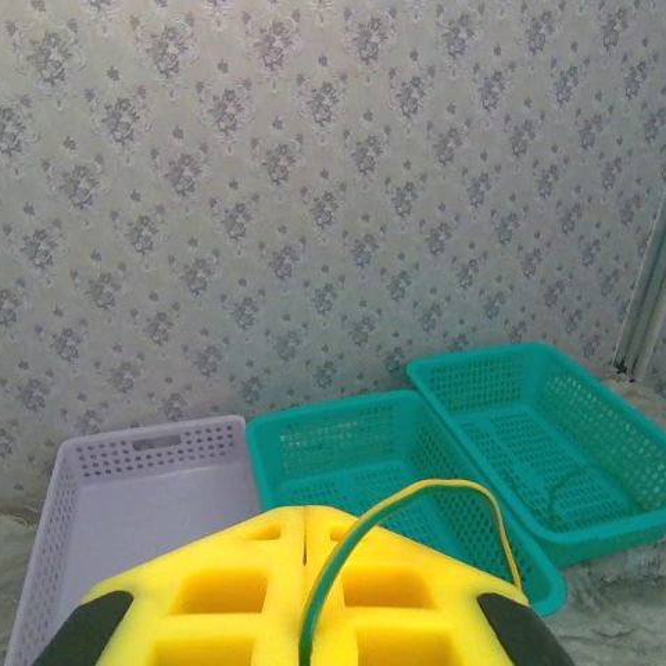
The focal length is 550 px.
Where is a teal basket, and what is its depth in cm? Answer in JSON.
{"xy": [597, 482], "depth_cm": 75.2}
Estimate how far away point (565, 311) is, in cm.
93.3
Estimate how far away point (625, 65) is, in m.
0.741
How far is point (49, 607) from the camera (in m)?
0.596
